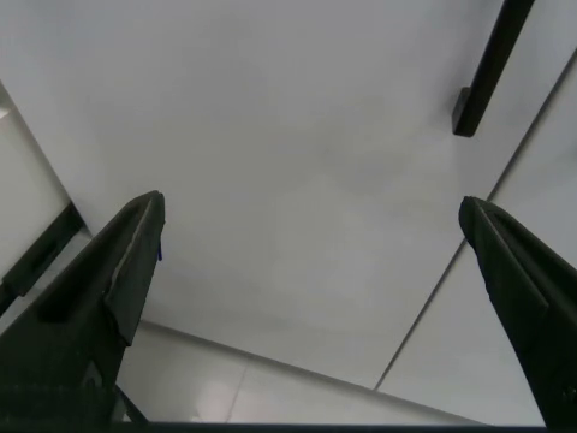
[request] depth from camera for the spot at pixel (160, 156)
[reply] about 0.358 meters
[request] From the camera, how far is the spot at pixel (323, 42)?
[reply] about 0.238 meters
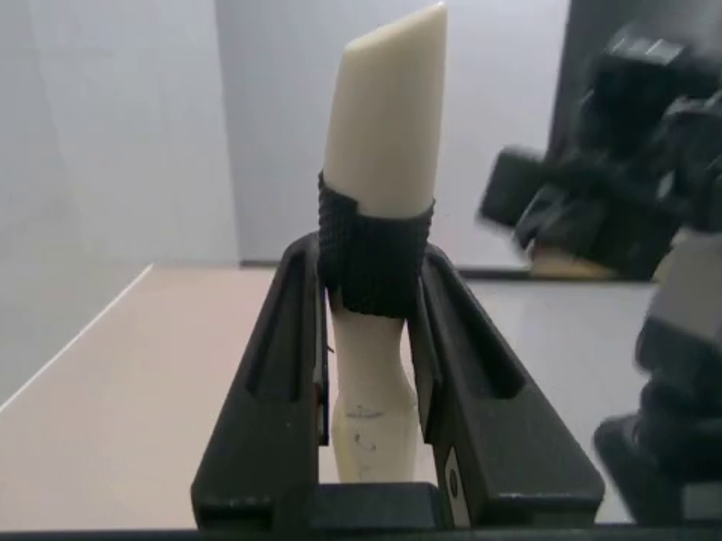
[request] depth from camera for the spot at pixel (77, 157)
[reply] about 0.667 meters
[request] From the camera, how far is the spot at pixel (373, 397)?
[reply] about 0.113 meters
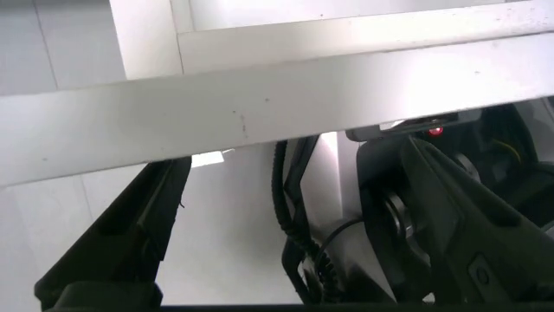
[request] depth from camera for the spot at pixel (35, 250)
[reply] about 0.580 meters
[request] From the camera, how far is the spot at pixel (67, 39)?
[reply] about 0.520 meters
